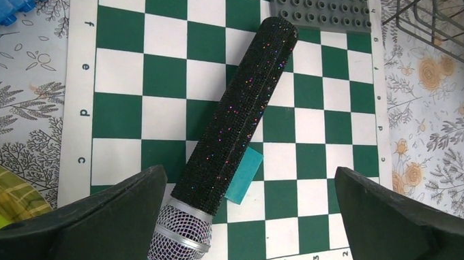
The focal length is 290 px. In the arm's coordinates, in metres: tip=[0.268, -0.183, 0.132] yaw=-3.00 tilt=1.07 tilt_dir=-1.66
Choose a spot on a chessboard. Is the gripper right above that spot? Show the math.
Chessboard: at (164, 24)
Going straight down, the gripper lands at: (207, 175)
Error right in the image ≈ -0.034 m
Error up in the image ≈ 0.135 m
Image right, in the arm's axes = (cos(yaw), sin(yaw)) = (cos(-3.00), sin(-3.00)) = (-0.990, -0.141)
Image up, in the arm's axes = (-sin(yaw), cos(yaw)) = (0.141, -0.990)
Move = error right · image right + error up · image up = -0.034 · (-0.990, -0.141) + 0.135 · (0.141, -0.990) = (0.053, -0.129) m
Target = tip + move = (0.268, -0.183) + (0.053, -0.129) = (0.321, -0.312) m
Distance to move = √(0.053² + (-0.129)²) = 0.139 m
Lined up (within 0.02 m)? 0.139 ≥ 0.02, so no
